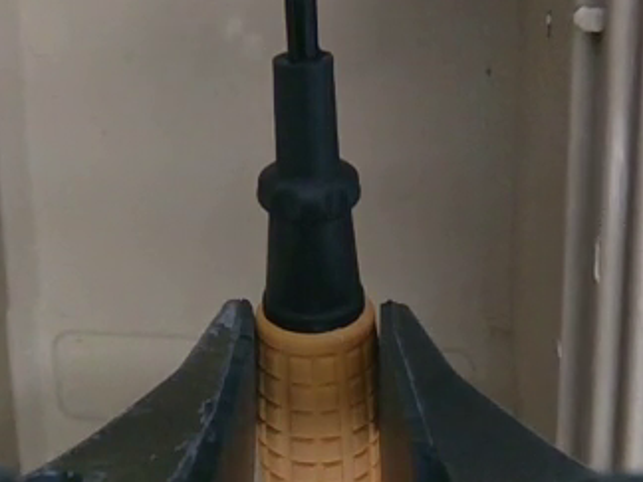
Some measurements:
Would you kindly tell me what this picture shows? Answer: Two dark gripper fingers are holding an upright object with a grid-patterned orange section and a black tapered top, in front of a beige surface.
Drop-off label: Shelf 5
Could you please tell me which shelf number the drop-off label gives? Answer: Shelf 5
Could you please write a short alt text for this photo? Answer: A gripper holds an object with a textured orange lower part and a black upper part.
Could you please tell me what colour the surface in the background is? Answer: The background surface is beige.
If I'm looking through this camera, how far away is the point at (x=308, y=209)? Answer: 130 mm
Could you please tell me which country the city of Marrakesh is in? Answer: Morocco
